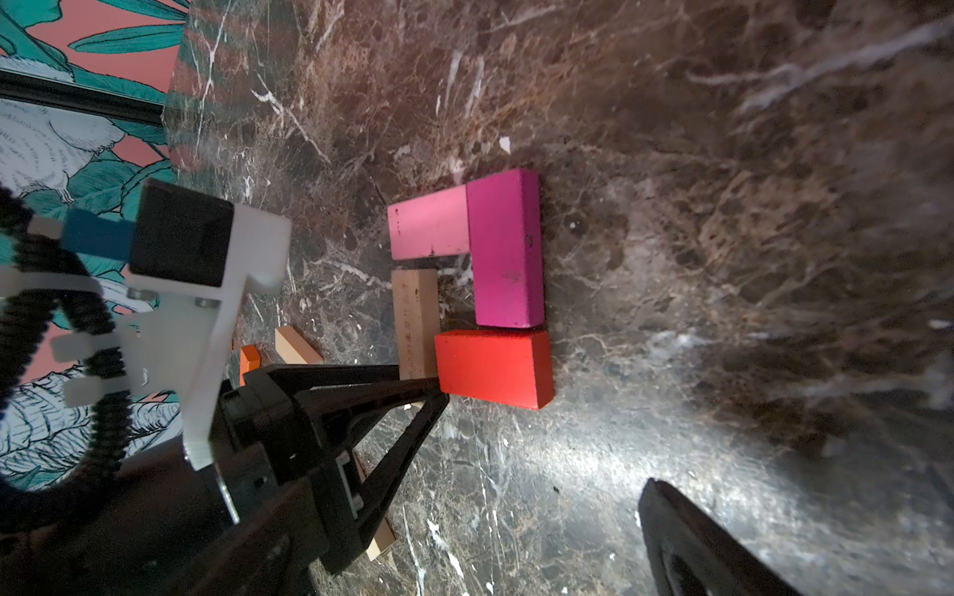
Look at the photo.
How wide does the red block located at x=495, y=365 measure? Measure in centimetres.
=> 3.1
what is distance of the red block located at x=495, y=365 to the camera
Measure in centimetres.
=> 15.2
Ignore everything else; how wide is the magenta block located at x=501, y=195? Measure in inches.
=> 1.2
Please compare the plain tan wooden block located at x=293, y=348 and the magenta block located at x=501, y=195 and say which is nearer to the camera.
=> magenta block
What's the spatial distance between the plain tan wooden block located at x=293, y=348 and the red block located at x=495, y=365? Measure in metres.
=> 0.241
